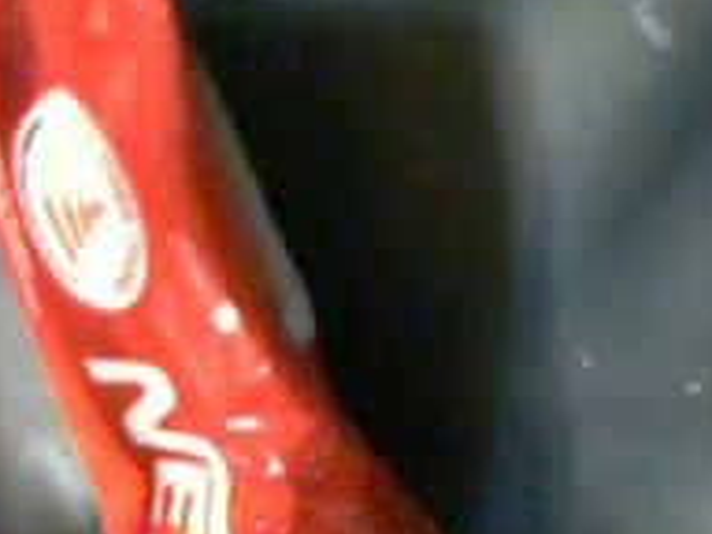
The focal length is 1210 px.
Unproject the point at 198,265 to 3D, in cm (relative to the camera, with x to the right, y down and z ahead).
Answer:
(-0.9, 0.0, 8.3)

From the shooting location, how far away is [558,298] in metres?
0.090

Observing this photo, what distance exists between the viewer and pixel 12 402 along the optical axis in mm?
110

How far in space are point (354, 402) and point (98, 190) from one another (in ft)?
0.088

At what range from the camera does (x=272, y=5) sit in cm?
9.2

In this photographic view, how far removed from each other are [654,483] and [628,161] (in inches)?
1.01

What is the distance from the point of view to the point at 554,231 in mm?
88

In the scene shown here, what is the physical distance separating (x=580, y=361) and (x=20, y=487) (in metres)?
0.050

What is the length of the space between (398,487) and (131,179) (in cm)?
2.9

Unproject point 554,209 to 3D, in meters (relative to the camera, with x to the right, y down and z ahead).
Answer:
(0.015, -0.004, 0.088)

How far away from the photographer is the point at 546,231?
0.291 feet

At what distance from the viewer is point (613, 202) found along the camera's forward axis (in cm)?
8.6

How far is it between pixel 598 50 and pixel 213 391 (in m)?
0.035

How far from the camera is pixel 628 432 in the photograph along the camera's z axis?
0.299ft

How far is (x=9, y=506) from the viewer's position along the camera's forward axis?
11.3cm

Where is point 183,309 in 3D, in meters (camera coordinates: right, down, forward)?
(-0.011, 0.003, 0.085)

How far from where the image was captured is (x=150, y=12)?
0.258ft
